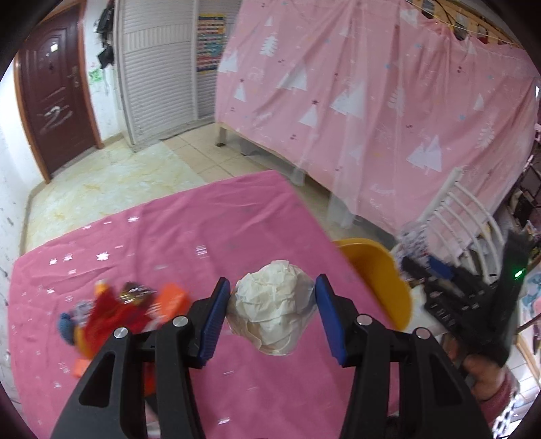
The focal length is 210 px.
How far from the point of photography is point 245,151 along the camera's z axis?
5.557ft

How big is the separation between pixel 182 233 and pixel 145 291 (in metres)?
0.092

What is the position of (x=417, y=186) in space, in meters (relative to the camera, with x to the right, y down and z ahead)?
(0.760, -0.228, 0.874)

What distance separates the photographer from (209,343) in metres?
0.070

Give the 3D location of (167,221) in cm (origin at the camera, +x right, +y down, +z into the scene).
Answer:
(-14.3, -1.1, 25.8)

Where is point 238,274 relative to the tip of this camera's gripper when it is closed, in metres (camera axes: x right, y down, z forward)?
(-0.038, 0.015, 0.095)

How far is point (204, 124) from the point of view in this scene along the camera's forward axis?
2055 mm

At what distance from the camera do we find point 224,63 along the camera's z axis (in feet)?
3.930

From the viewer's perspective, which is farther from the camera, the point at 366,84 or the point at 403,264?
the point at 366,84

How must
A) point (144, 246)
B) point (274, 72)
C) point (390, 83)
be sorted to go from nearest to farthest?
point (144, 246) < point (390, 83) < point (274, 72)

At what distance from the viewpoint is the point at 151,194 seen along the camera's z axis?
4.331 feet

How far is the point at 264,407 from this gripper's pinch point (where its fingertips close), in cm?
12.7

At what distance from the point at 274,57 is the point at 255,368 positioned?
4.866ft

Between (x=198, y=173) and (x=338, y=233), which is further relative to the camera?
(x=198, y=173)

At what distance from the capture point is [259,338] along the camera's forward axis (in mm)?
95

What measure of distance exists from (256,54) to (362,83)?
29.91 inches

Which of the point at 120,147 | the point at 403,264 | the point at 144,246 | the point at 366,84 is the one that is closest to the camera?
the point at 403,264

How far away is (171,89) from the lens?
1496 mm

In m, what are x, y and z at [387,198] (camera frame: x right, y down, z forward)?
(0.612, -0.166, 0.968)

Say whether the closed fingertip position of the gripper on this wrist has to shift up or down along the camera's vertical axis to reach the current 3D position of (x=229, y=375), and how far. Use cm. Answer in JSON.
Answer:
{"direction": "down", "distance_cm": 10.1}

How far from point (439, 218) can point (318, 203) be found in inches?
39.42

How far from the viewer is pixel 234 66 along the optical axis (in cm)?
116.8

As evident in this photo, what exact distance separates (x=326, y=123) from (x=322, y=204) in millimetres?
558

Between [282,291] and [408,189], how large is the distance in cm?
110.1

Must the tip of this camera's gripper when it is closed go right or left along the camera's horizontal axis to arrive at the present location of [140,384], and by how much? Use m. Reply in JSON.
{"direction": "left", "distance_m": 0.049}

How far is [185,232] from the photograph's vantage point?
0.251m

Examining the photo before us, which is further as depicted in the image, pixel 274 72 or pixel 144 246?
pixel 274 72
